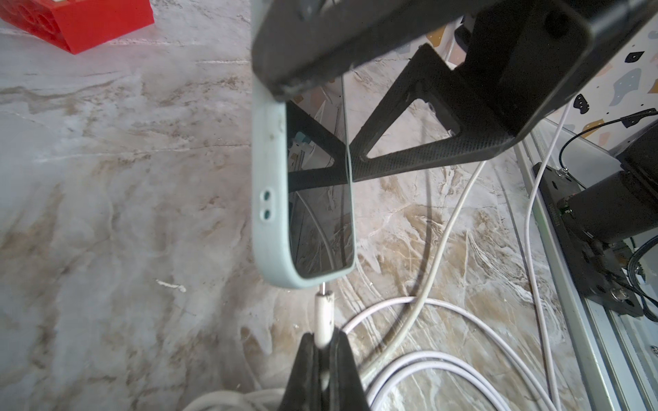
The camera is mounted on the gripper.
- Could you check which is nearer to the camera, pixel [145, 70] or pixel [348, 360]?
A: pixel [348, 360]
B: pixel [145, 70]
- A
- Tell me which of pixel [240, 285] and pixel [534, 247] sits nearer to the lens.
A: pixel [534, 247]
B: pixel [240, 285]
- B
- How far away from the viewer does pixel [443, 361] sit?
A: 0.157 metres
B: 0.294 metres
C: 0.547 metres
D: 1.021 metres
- A
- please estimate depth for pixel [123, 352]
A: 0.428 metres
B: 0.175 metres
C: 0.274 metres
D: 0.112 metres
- D
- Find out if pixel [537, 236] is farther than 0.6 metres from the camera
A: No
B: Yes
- A
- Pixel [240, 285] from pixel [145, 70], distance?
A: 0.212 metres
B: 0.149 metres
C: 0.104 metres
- A
